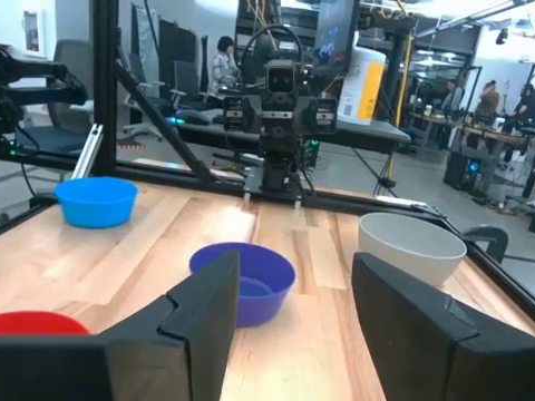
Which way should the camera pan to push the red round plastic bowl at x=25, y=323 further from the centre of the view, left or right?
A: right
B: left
A

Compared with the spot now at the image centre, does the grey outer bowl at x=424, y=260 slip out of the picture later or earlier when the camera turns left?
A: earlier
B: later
A

